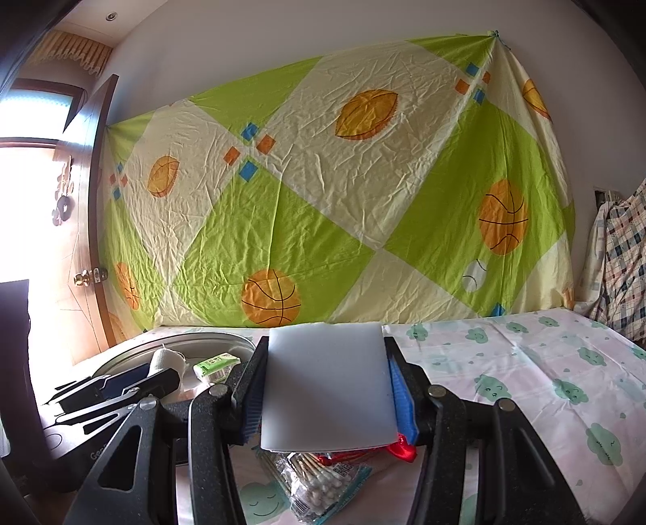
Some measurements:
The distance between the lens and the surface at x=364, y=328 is 11.0 cm.
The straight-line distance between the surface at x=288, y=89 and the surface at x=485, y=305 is 66.5 cm.
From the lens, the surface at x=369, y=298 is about 52.6 cm away.
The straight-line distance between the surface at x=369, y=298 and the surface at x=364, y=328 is 42.3 cm.
